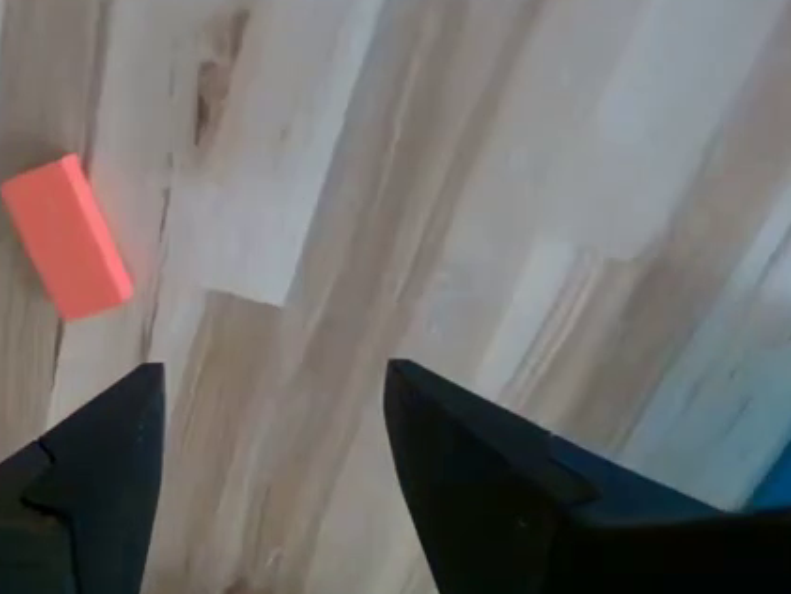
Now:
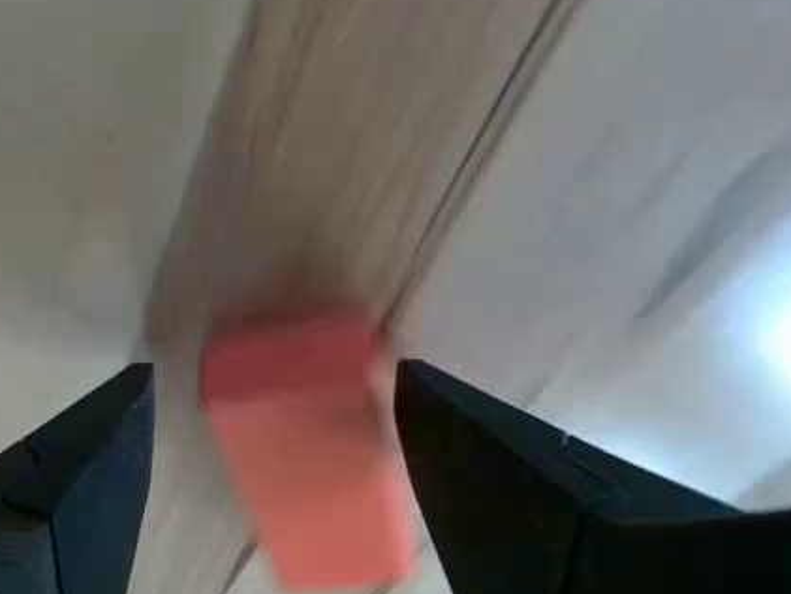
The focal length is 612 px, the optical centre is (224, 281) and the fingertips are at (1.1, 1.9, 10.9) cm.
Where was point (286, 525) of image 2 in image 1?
[59, 276]
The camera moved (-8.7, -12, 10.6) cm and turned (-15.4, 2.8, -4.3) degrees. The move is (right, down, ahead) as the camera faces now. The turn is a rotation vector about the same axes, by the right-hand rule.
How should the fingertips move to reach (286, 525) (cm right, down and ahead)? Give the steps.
Match in image 1: (59, 276)
Lens distortion: small
Without the rotation = (59, 276) rotated by (15.4, -2.8, 4.3) degrees = (26, 91)
Disparity in y = 91 - 525 = -434 px
Pixels from centre = 91 - 281 = -190 px
Depth = (focal length * move down - pixels from centre * move ahead) / disparity = (612 * (-12) - (-190) * 10.6) / (-434) = (-7344 - (-2014)) / (-434) = -5330 / (-434) = 12.3 cm
Right of the camera = (x - centre x) * depth / focal length = (286 - 224) * 12.3 / 612 = 1.2 cm
Down from the camera = (y - centre y) * depth / focal length = (525 - 281) * 12.3 / 612 = 4.9 cm
Offset = (right, down, depth) - fingertips = (1.2, 4.9, 12.3) - (1.1, 1.9, 10.9) = (0.1, 3.0, 1.4) cm
Between the fingers? no
